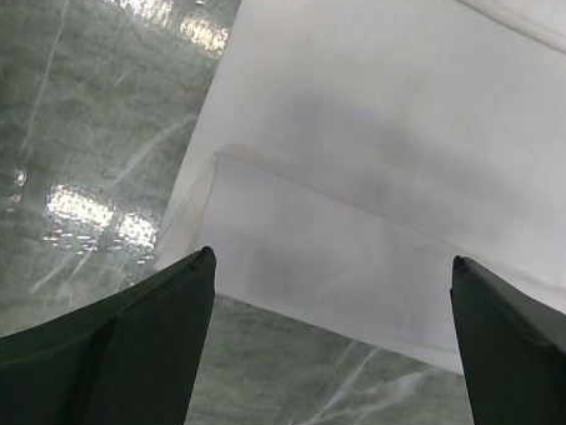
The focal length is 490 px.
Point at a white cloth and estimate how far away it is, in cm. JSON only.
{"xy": [385, 134], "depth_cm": 22.0}
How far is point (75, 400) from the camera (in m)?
0.076
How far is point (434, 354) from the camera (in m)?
0.251
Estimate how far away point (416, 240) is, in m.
0.235
